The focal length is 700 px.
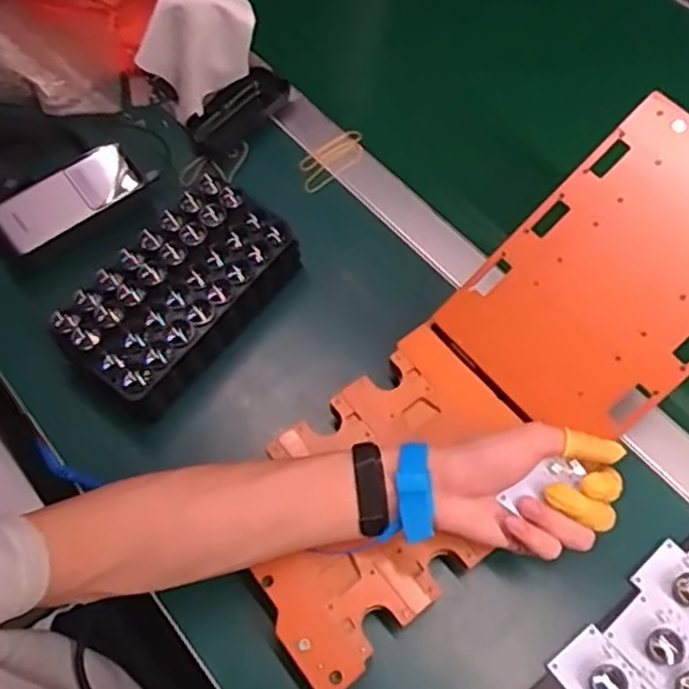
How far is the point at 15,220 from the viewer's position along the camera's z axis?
0.579 m

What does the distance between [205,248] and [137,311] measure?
0.250 ft

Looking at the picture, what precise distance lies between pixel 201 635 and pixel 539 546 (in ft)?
0.767

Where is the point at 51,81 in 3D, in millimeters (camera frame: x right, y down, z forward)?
(-291, -262, 700)

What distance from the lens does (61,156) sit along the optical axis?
636 mm

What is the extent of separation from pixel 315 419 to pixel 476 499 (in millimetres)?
162

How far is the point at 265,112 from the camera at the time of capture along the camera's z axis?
697 millimetres

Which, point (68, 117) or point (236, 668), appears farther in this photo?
point (68, 117)

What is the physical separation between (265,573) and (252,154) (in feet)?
1.301

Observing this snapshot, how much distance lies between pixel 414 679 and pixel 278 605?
106 mm

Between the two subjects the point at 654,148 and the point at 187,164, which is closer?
the point at 654,148

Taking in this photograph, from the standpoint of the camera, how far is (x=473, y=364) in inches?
21.17

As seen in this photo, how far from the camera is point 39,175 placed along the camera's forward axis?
62.8cm

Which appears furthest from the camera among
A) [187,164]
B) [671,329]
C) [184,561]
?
[187,164]

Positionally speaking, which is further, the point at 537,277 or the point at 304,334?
the point at 304,334

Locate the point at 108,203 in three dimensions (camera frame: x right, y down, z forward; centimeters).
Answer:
(-20.4, -12.2, 60.8)

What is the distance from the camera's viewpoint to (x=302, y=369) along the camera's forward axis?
58.0 cm

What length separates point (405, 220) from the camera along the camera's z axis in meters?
0.668

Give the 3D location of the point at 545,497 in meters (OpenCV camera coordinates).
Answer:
(0.131, 0.100, 0.458)

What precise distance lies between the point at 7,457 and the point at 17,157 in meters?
0.328

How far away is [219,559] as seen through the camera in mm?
447

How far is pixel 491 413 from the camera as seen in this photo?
52.9 cm

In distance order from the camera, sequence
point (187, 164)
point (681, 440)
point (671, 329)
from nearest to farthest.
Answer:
point (671, 329) < point (681, 440) < point (187, 164)
